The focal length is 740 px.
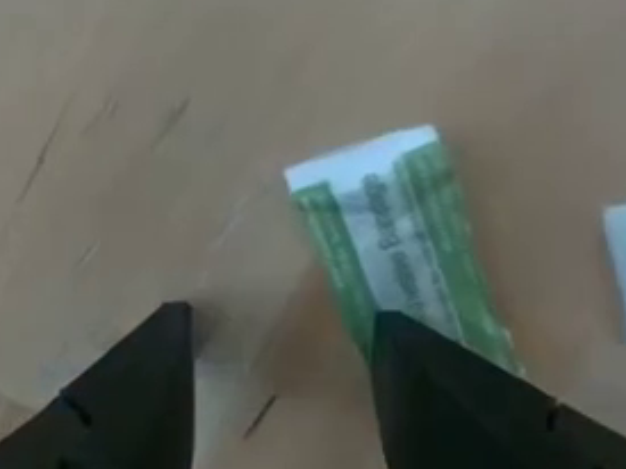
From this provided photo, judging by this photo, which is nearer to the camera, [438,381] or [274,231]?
[438,381]

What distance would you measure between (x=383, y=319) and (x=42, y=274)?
2.10 inches

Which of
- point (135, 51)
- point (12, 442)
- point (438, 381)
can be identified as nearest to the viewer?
point (12, 442)

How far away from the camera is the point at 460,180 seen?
0.116 meters

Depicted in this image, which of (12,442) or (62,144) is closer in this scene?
(12,442)

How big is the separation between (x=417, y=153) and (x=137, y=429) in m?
0.058

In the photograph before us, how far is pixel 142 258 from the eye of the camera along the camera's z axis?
114mm

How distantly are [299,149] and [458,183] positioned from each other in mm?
25

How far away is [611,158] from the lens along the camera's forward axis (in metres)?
0.117

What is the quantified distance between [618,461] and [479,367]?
22 mm

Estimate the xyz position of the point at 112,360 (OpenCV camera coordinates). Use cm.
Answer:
(-2.3, 1.5, 8.4)

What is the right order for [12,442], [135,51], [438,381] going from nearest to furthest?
[12,442]
[438,381]
[135,51]

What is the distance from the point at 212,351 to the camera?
119 mm

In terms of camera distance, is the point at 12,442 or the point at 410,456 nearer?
the point at 12,442

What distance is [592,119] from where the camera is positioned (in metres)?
0.115

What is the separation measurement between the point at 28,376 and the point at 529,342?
0.081m

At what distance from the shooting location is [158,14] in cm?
10.5

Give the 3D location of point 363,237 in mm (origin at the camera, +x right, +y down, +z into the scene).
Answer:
(7, 0, 110)

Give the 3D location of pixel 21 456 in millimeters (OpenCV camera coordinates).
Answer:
(-25, 19, 61)

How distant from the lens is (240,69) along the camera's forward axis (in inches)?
4.27

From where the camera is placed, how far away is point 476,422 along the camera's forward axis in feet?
0.248

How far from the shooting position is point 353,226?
110 mm
